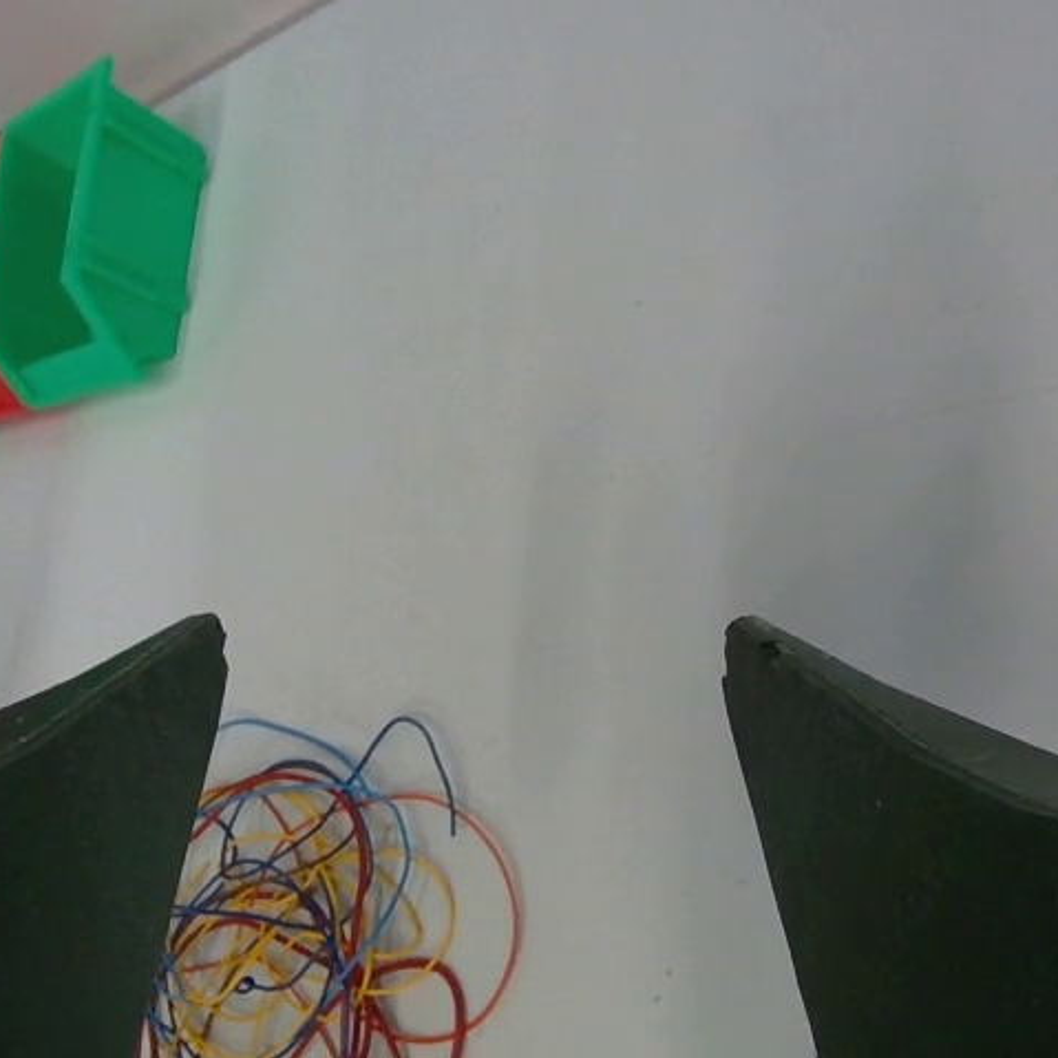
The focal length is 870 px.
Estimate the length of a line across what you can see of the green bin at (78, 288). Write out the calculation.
True size ≈ 18.9 cm
Edges: (55, 405), (120, 91)
Size in pixels = √((120 − 55)² + (405 − 91)²) = 321 px
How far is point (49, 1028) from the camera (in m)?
0.090
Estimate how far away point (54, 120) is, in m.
0.531
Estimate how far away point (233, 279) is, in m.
0.507
